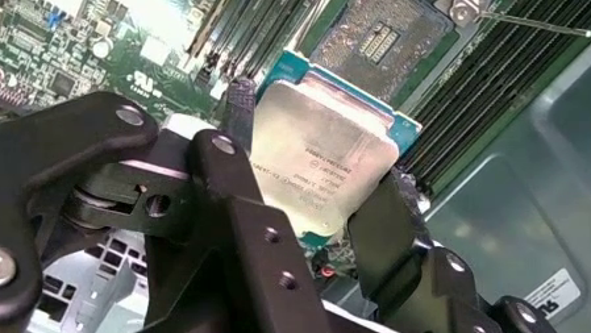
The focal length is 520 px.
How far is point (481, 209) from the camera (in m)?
0.283
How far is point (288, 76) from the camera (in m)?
0.137
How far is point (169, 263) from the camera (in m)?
0.106
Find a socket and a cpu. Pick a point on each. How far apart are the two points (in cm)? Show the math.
Socket: at (386, 21), depth ≈ 26.1 cm
Cpu: at (329, 157), depth ≈ 14.6 cm
Difference across the image ≈ 8.6 cm
Depth difference = 26.1 − 14.6 = 11.5 cm
Distance = √(difference across the image² + depth difference²) = √(8.6² + 11.5²) = 14.4 cm
